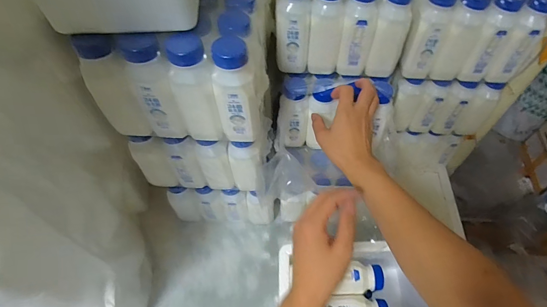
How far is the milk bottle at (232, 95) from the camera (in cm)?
40.3
